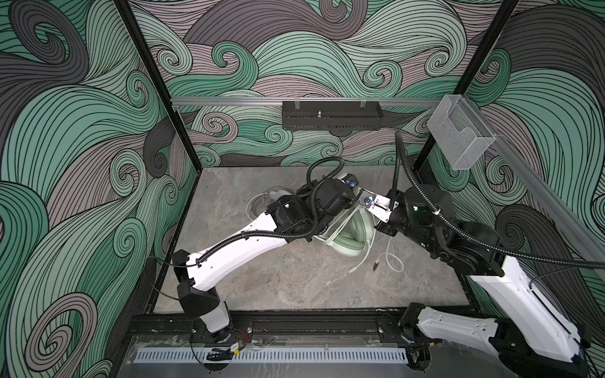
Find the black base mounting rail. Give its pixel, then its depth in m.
(251, 329), 0.745 m
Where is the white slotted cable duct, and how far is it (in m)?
(385, 353), 0.712 m
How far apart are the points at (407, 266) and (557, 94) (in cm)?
68.3
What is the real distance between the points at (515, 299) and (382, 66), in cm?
83.9
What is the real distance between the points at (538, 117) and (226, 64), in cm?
102.9
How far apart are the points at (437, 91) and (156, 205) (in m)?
1.259
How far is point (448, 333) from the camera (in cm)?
55.6
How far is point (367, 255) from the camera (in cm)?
63.9
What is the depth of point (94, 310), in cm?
63.6
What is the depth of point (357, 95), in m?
0.985
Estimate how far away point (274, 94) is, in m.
0.977
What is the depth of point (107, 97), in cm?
68.4
